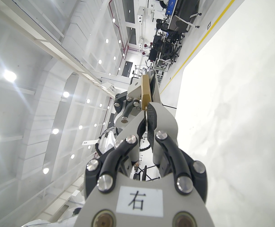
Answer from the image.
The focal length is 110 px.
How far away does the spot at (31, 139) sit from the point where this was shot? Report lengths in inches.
about 114.8 inches
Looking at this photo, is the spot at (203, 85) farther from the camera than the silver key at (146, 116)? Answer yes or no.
yes
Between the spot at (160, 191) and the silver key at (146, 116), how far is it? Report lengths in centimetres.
about 7.4 centimetres
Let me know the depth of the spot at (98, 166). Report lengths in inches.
about 2.8 inches
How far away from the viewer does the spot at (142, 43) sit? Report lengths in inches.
about 226.8 inches
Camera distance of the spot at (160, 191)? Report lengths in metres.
about 0.056 metres
